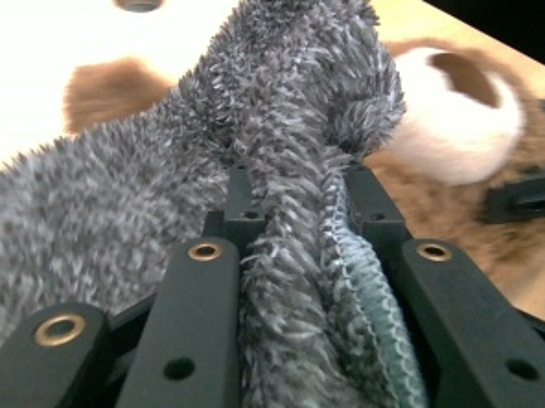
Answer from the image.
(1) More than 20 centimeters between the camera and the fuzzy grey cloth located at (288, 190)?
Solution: no
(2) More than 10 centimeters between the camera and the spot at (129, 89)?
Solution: yes
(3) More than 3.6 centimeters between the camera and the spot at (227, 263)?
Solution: yes
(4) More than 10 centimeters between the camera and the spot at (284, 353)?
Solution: no
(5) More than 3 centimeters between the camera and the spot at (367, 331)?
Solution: yes
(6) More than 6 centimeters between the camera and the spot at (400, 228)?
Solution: yes
